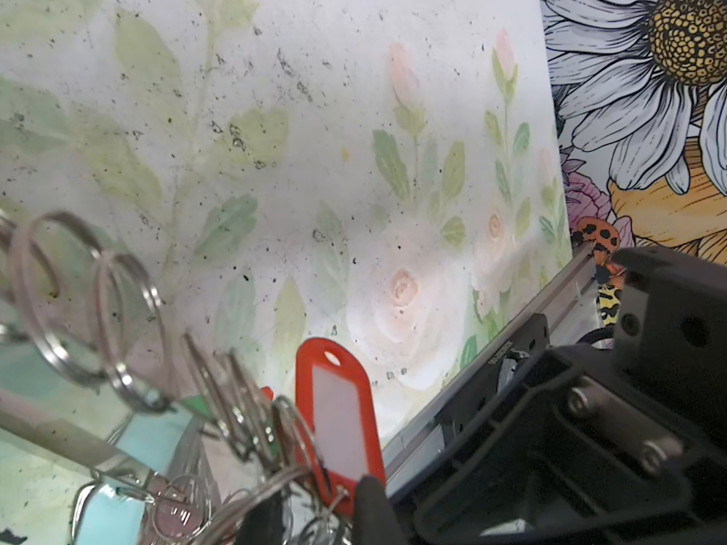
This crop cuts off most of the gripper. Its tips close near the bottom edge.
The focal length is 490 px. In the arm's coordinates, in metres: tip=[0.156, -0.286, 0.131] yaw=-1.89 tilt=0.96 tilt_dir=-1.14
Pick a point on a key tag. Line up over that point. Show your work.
Key tag: pixel (331, 381)
Where the gripper would land: (71, 414)
Offset right in the image ≈ 0.022 m
Offset up in the image ≈ 0.019 m
Image right, in the arm's axes = (cos(yaw), sin(yaw)) = (cos(-1.89), sin(-1.89)) = (-0.314, -0.949)
Image up, in the arm's axes = (-sin(yaw), cos(yaw)) = (0.949, -0.314)
Move = offset right * image right + offset up * image up = 0.022 * (-0.314, -0.949) + 0.019 * (0.949, -0.314) = (0.011, -0.027) m
Target = tip + move = (0.156, -0.286) + (0.011, -0.027) = (0.167, -0.313) m
Length of the move = sqrt(0.011^2 + (-0.027)^2) = 0.029 m
Lined up to begin with (within 0.02 m)? 0.029 >= 0.02, so no
